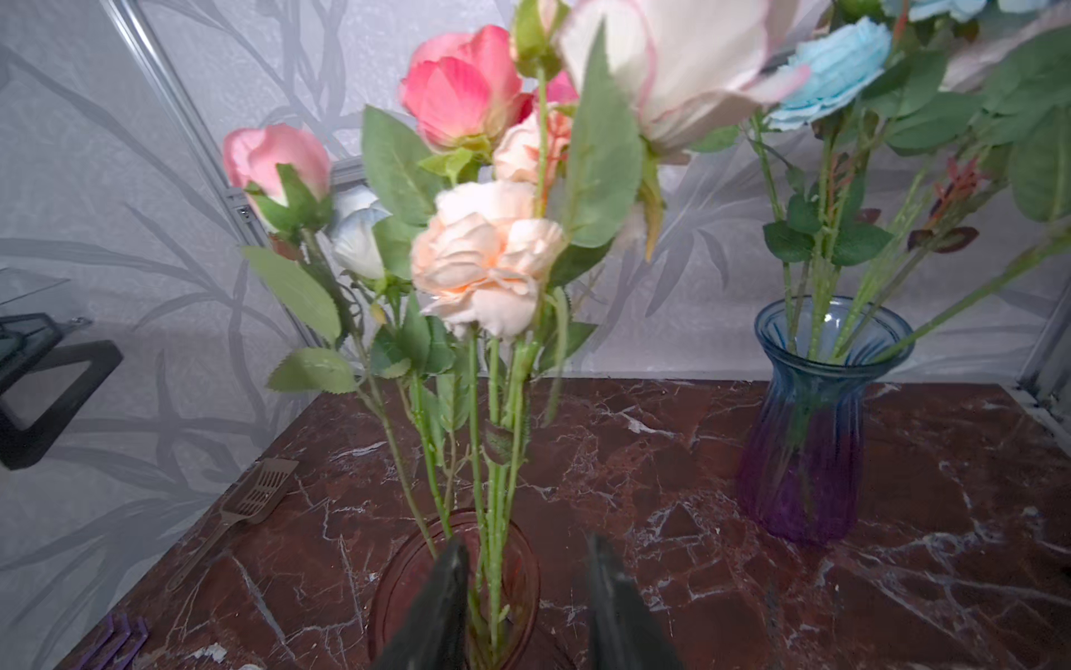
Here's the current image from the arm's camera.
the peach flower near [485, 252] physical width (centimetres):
5.2
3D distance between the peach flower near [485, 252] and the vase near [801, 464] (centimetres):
36.4
